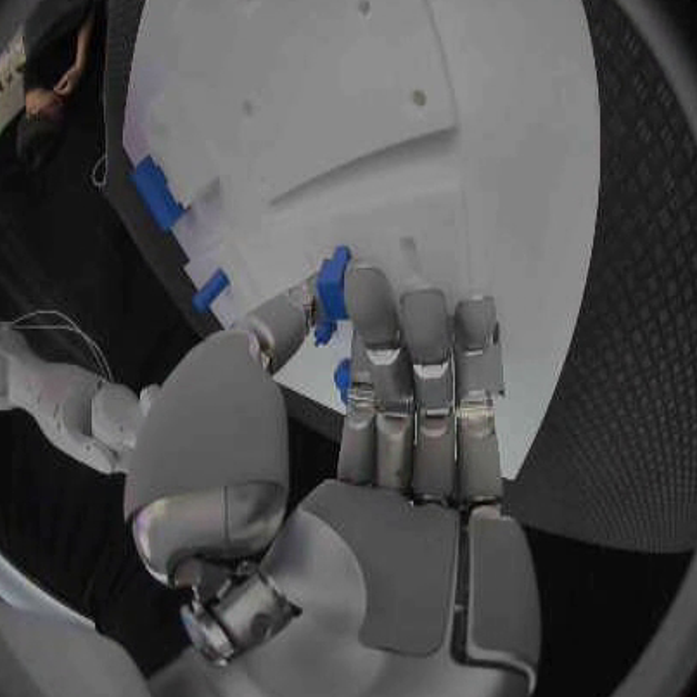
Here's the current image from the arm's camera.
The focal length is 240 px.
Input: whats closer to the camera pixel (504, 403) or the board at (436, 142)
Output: The board at (436, 142).
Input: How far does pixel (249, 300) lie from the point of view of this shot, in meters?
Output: 0.215 m.
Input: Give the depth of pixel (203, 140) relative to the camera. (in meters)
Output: 0.118 m.
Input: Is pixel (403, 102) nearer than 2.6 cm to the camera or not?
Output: No.
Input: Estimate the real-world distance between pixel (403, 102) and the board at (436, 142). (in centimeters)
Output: 1.8 cm.
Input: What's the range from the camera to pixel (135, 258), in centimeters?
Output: 42.5 cm.
